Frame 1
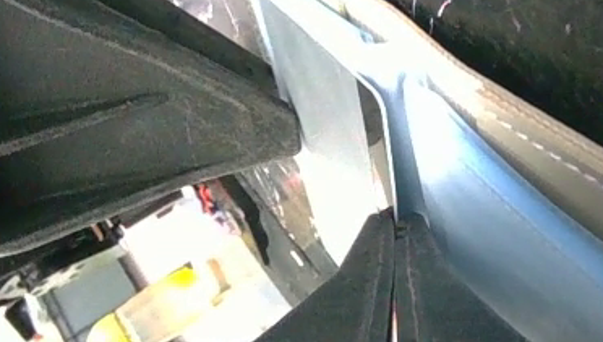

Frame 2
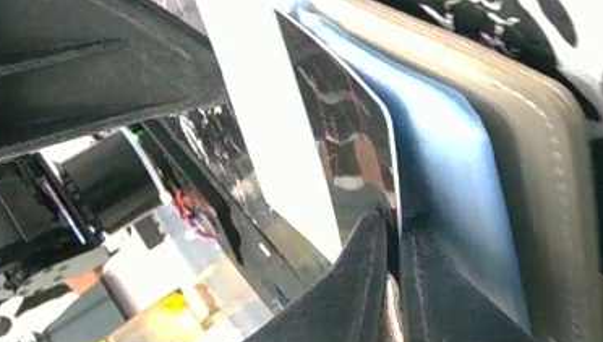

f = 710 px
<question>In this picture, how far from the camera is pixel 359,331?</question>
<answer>About 0.085 m.</answer>
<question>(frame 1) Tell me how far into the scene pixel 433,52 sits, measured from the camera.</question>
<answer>About 0.110 m.</answer>
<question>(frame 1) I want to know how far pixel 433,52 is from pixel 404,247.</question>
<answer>About 0.034 m.</answer>
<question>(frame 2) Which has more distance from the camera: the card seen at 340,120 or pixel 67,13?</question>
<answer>Pixel 67,13.</answer>
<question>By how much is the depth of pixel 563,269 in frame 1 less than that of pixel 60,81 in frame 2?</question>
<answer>0.109 m.</answer>
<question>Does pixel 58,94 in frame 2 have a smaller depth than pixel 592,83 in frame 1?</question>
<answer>No.</answer>
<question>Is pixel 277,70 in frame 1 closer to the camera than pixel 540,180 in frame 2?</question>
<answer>No.</answer>
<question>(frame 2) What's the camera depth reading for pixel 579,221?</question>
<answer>About 0.099 m.</answer>
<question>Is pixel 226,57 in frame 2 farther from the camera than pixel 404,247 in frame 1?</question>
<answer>Yes.</answer>
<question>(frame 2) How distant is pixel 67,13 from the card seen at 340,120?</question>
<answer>About 0.094 m.</answer>
